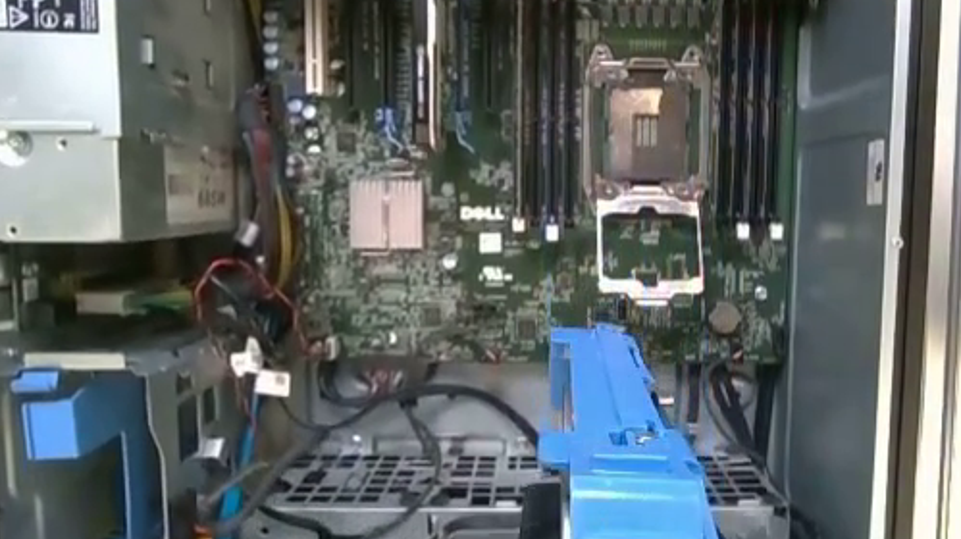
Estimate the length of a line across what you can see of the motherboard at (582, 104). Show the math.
True size ~ 30.9 cm
Endpoints: (284, 104), (792, 104)
Size in pixels = 792 - 284 = 508 px
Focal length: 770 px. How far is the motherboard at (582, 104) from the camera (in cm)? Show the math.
Depth = focal length * true size / size in pixels = 770 * 30.9 / 508 = 46.8 cm
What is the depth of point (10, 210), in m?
0.323
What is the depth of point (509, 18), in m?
0.459
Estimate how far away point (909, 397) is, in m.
0.339
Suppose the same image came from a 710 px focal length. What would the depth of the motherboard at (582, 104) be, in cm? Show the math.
Depth = focal length * true size / size in pixels = 710 * 30.9 / 508 = 43.2 cm
